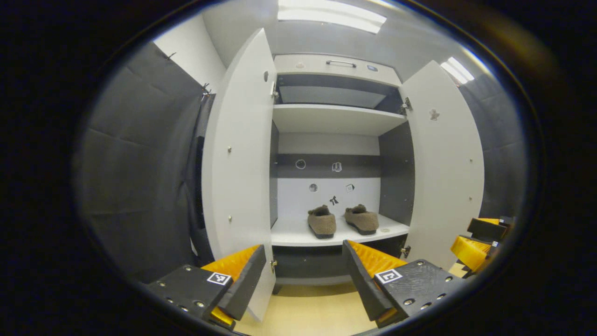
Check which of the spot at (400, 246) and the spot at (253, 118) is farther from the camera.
the spot at (400, 246)

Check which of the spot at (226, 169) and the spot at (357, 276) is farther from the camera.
the spot at (226, 169)

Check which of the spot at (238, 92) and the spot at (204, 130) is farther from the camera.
the spot at (204, 130)

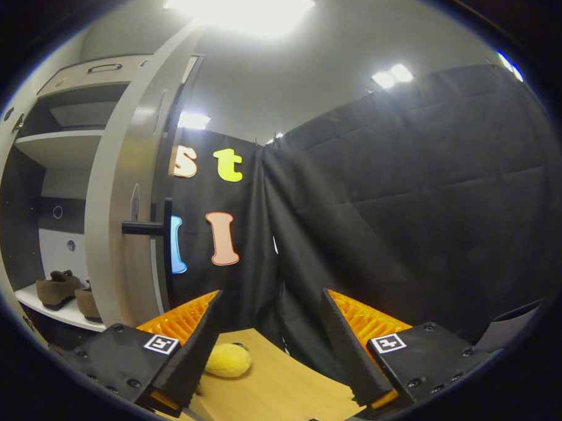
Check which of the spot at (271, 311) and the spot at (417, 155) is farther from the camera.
the spot at (271, 311)

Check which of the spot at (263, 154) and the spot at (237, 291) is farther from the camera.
the spot at (263, 154)

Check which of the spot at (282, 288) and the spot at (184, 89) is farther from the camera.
the spot at (282, 288)

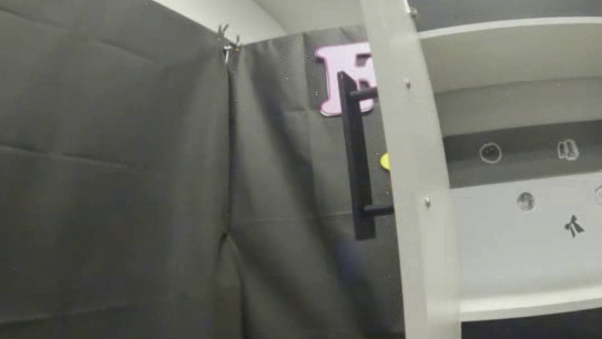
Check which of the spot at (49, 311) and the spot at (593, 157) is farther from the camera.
the spot at (49, 311)

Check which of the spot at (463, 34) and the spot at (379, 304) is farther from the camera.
the spot at (379, 304)

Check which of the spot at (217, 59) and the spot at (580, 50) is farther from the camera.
the spot at (217, 59)

